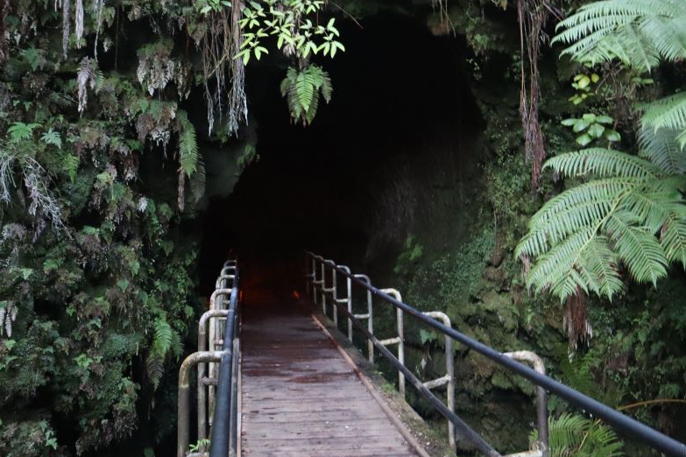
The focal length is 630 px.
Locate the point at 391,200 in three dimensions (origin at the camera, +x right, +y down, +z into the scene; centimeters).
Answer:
(101, -58, 1311)

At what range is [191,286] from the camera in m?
9.73

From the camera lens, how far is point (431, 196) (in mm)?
11029

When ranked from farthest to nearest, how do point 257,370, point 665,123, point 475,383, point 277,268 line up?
point 277,268 > point 475,383 > point 257,370 > point 665,123

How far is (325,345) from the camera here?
329 inches

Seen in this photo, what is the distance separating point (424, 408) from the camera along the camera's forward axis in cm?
923

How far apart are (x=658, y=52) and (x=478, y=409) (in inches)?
229

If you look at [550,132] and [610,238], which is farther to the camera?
[550,132]

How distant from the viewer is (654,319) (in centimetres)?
560

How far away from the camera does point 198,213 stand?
9810 mm

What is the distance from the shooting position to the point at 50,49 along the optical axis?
24.6 ft

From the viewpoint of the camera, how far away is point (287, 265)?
20.4 metres

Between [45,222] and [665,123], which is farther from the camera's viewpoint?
[45,222]

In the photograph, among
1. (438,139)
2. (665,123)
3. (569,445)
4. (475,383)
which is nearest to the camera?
(665,123)

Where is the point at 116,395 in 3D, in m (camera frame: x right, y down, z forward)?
(-2.45, 1.81, 6.91)

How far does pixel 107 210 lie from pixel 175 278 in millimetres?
1754

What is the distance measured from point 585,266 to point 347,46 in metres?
8.33

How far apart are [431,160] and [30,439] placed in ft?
24.4

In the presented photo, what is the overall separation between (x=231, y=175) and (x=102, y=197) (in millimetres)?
2229

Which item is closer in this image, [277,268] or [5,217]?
[5,217]

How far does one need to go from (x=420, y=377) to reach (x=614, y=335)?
3699mm

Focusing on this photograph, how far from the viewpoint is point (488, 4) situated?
802 centimetres

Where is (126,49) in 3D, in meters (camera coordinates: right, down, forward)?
(-2.68, -2.23, 7.93)
